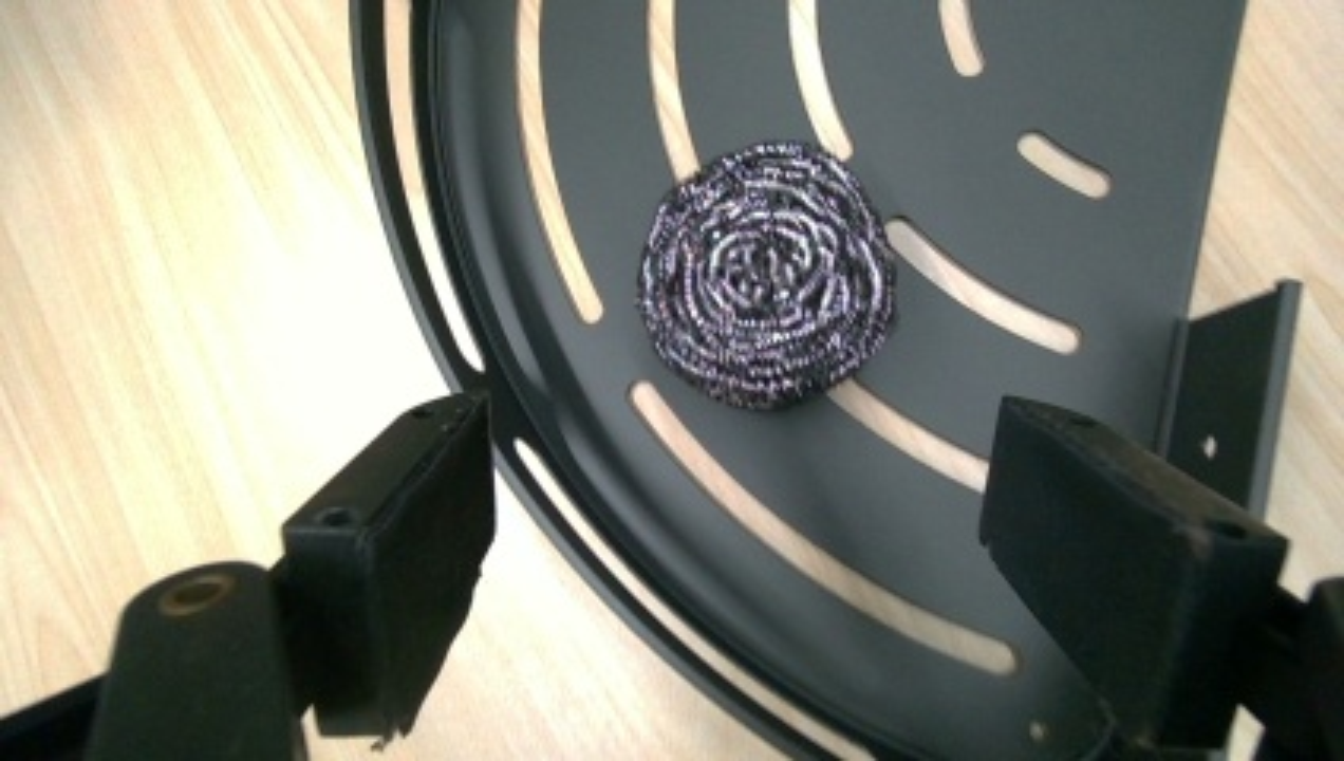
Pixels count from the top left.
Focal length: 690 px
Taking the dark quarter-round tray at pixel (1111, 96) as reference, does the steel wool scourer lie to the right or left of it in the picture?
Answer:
left
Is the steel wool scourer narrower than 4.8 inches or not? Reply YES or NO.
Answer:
YES
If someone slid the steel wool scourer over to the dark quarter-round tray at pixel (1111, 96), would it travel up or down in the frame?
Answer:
up
